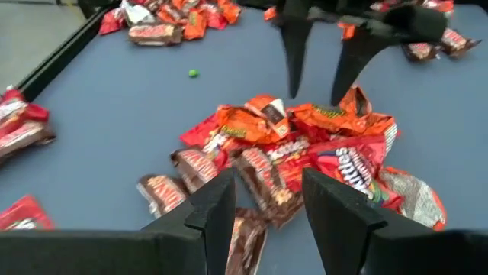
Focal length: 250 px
### Benchmarked against the red wrapper at (24, 217), is the orange wrapper at (195, 27) farther or closer from the viewer's standpoint?
Farther.

### Could you check if the red wrapper at (24, 217) is to the left or right of the orange wrapper at (195, 27) in this image?
Left.

### Which is it in the photo: is the red wrapper at (24, 217) up or down from the orange wrapper at (195, 27)?
Down.

